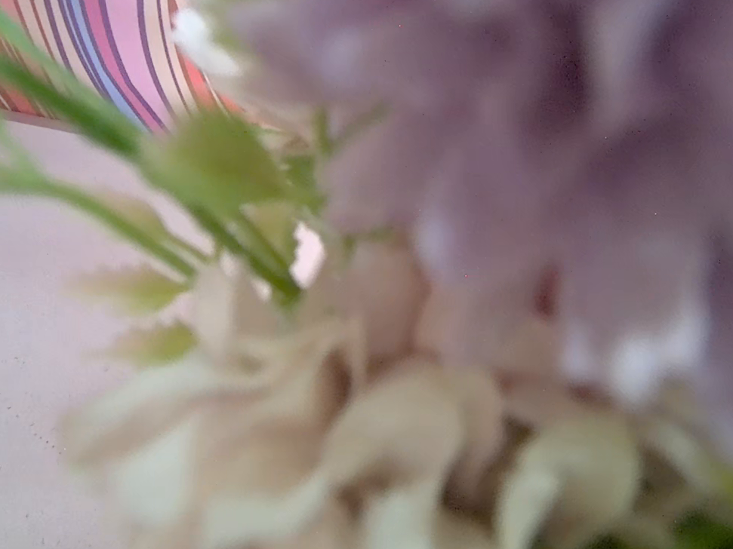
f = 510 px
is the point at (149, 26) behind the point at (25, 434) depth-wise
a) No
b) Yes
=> b
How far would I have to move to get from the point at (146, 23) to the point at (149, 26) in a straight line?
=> 0.3 centimetres
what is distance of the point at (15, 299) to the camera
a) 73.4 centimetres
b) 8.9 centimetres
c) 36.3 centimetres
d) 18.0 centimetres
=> c
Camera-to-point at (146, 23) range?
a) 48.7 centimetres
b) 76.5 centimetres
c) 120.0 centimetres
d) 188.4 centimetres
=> a
